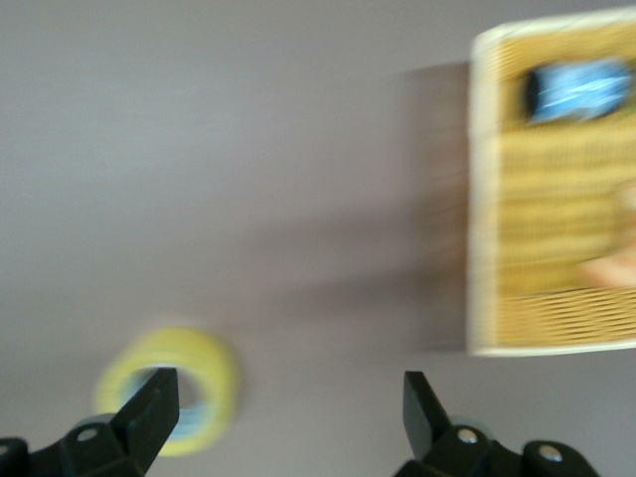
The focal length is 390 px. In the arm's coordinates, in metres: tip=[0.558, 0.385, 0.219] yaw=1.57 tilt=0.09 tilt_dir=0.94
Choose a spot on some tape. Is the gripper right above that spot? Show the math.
Tape: pixel (221, 383)
Spot straight below the gripper: (291, 263)
Offset right in the image ~ -0.070 m
Offset up in the image ~ -0.109 m
Image right, in the arm's axes = (cos(yaw), sin(yaw)) = (cos(1.57), sin(1.57)) = (0.001, 1.000)
Image up, in the arm's axes = (-sin(yaw), cos(yaw)) = (-1.000, 0.001)
Move = offset right * image right + offset up * image up = -0.070 * (0.001, 1.000) + (-0.109) * (-1.000, 0.001) = (0.109, -0.070) m
Target = tip + move = (0.558, 0.385) + (0.109, -0.070) = (0.667, 0.315) m
Length of the move = sqrt(0.109**2 + (-0.070)**2) = 0.130 m
Lined up (within 0.02 m)? 0.130 >= 0.02, so no
